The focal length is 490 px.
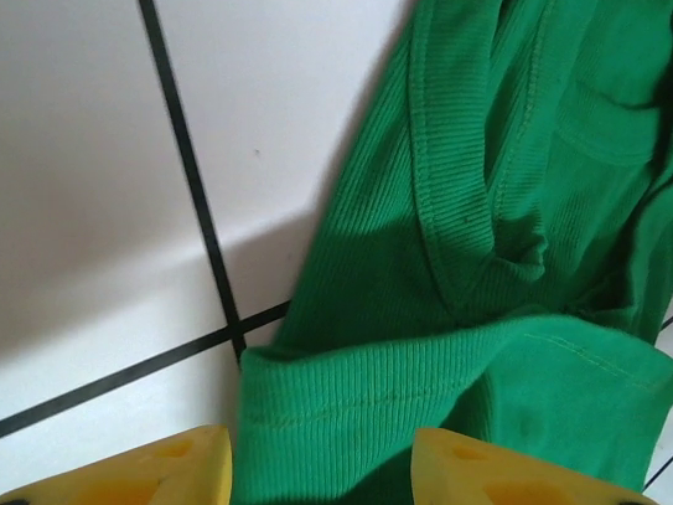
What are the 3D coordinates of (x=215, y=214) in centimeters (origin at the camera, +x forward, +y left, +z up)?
(12.5, 3.1, 1.0)

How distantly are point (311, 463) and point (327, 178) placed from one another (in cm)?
7.8

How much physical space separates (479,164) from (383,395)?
7.7 cm

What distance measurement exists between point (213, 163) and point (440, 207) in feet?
0.231

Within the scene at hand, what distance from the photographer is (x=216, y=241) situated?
12.6 cm

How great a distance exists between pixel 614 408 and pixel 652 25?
16.6 cm

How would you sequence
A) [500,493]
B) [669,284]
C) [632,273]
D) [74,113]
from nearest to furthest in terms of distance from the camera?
[500,493], [74,113], [632,273], [669,284]

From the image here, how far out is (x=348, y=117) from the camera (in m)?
0.144

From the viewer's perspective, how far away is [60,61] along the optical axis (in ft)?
0.332

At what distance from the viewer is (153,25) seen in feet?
0.364

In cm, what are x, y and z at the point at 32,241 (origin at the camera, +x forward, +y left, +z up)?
(10.2, 6.5, 0.2)

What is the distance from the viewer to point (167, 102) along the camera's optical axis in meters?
0.115

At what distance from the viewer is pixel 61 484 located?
0.066 meters

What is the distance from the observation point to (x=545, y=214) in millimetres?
203

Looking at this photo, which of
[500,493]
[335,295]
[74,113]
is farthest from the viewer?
[335,295]

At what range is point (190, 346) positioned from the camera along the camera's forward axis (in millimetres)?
125

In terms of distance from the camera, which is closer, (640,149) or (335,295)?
(335,295)

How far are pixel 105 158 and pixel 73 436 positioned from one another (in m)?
0.065

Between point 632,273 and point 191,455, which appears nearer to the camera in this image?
point 191,455

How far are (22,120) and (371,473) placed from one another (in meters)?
0.120

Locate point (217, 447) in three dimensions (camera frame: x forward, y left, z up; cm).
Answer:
(8.0, 2.0, -3.3)

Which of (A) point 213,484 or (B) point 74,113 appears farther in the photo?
(B) point 74,113

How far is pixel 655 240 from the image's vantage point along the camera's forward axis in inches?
9.54
